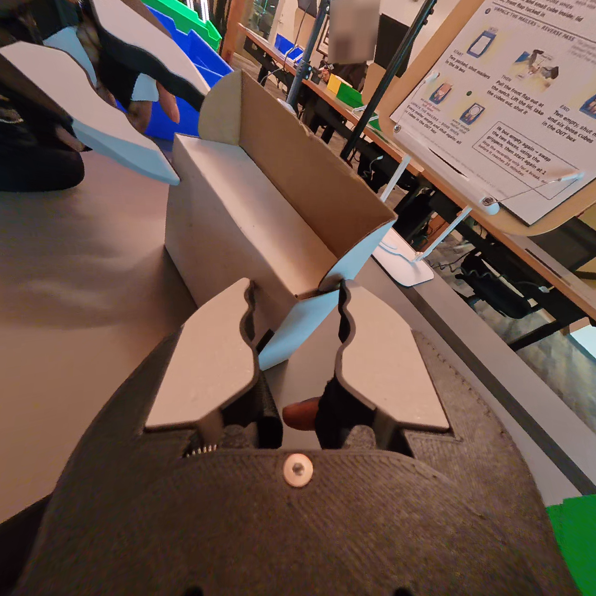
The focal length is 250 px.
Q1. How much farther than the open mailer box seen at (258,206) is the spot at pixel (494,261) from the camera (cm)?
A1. 124.3 cm

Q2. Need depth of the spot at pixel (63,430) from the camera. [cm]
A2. 13.2 cm

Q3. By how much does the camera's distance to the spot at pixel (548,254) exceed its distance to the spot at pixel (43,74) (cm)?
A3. 153.6 cm

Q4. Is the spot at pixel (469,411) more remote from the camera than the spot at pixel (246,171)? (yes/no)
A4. no

